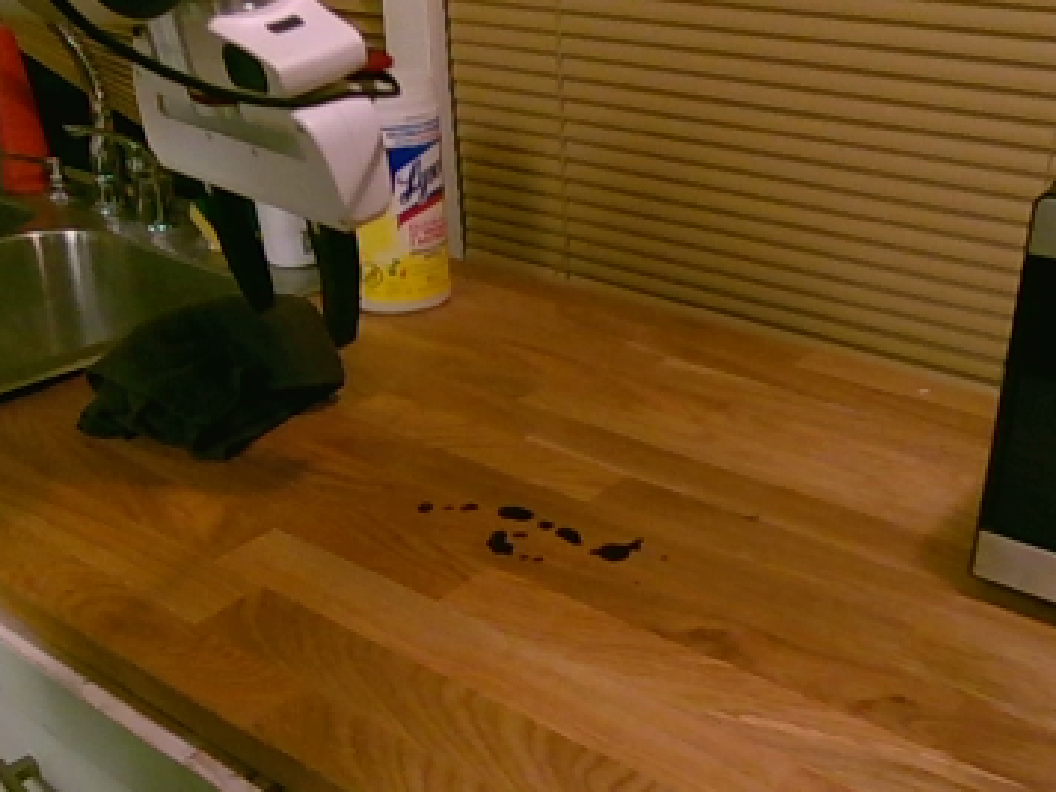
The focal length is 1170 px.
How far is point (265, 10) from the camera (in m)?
0.65
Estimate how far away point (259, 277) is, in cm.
81.1
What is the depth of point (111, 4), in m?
0.56
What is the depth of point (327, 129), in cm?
65.0
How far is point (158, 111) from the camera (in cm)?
74.7
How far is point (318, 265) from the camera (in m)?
0.74
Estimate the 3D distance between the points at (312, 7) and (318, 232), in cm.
12.6
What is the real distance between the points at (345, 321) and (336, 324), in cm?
0.8
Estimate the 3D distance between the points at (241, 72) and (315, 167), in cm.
6.1
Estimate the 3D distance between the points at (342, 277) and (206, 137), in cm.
11.7
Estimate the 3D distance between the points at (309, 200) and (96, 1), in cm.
16.1
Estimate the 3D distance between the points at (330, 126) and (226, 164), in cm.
11.4
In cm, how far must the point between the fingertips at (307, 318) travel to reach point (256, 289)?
4.4
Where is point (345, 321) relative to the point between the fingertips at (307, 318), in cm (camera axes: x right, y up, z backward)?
3.5, -0.9, 3.6
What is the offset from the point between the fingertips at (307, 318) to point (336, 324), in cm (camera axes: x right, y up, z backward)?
3.0, -1.1, 4.2
